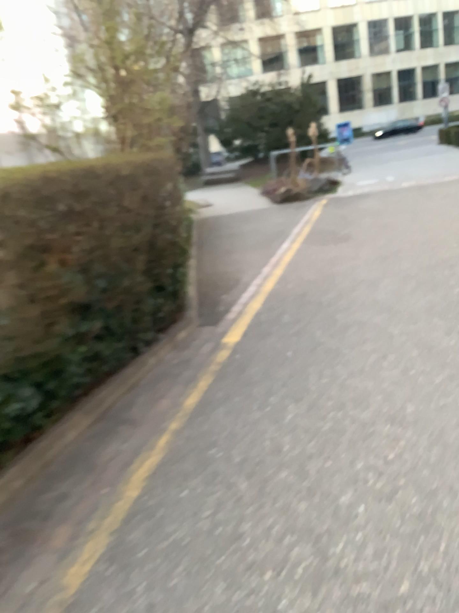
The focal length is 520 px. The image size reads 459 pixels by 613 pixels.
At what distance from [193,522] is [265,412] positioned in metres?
0.92

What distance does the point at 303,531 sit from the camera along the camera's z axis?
1.94 m

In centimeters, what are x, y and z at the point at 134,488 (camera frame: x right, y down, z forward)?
(-44, 87, 239)

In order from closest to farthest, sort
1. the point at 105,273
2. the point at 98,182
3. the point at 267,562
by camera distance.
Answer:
the point at 267,562 → the point at 98,182 → the point at 105,273

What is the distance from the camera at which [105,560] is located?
1.97 m

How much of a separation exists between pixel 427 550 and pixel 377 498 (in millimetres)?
310

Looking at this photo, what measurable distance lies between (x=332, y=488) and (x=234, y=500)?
1.36ft

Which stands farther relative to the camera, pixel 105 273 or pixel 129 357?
pixel 129 357

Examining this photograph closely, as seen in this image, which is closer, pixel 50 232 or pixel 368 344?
pixel 50 232

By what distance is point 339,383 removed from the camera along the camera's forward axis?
3.10m

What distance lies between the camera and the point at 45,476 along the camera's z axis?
260 cm

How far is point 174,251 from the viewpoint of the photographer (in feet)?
14.6

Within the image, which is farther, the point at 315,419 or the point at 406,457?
the point at 315,419

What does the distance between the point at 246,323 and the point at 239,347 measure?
532 millimetres

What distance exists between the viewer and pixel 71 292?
310cm

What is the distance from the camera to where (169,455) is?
2.62 meters

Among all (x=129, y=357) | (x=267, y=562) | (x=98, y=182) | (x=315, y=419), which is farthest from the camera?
(x=129, y=357)

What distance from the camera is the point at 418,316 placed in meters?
3.90

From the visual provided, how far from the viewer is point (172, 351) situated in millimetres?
4082

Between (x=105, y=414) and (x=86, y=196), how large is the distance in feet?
4.33

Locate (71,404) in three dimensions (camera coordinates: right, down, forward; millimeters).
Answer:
(-952, 636, 3135)

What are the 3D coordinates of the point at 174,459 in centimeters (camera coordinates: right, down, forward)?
(-27, 80, 257)

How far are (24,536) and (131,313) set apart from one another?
1.80m
